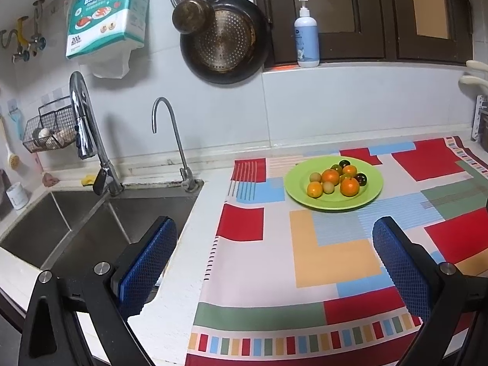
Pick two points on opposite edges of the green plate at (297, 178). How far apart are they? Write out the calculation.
True span ≈ 21.7 cm
Edge pixels: (284, 183), (383, 183)
Apparent span = 383 - 284 = 99 px
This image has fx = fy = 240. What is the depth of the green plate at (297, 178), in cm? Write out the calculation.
Depth = focal length * true span / apparent span = 240 * 21.7 / 99 = 52.6 cm
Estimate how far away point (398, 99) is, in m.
0.605
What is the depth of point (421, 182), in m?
0.474
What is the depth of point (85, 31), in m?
0.406
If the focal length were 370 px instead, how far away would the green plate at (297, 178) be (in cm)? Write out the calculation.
Depth = focal length * true span / apparent span = 370 * 21.7 / 99 = 81.1 cm
